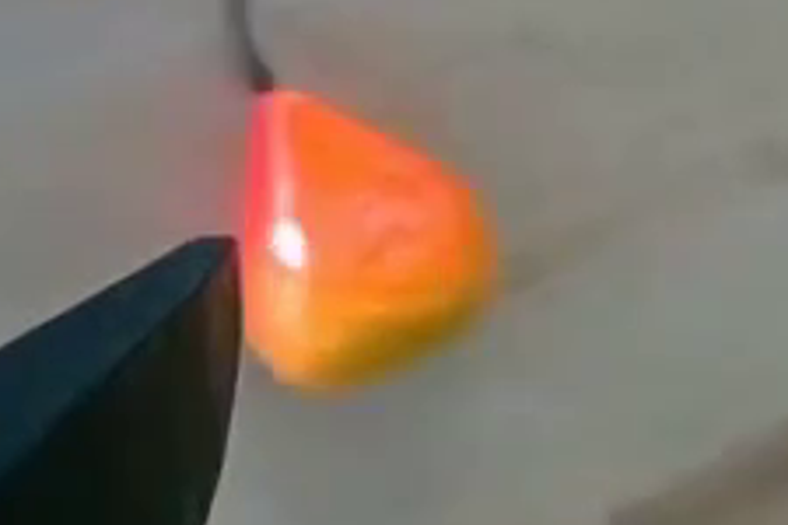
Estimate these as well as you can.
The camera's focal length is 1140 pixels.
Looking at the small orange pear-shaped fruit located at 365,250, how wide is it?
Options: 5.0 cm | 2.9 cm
2.9 cm
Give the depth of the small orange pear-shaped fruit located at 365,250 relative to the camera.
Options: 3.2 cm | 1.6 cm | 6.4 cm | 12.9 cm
12.9 cm
